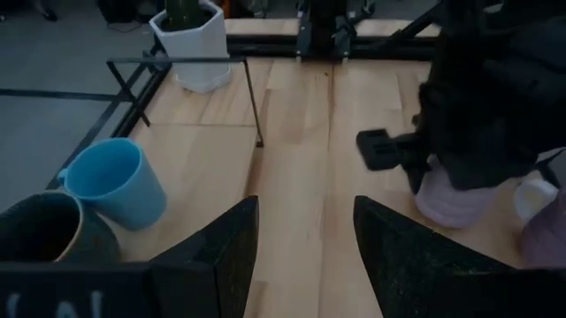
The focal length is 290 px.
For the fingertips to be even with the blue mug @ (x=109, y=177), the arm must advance 24.3 cm.
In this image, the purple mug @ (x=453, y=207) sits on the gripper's right.
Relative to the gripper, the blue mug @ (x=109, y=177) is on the left.
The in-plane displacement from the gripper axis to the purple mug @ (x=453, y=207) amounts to 20.6 cm right and 12.5 cm down.
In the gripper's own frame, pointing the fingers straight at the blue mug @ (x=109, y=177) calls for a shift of 24.0 cm left and 9.0 cm down.
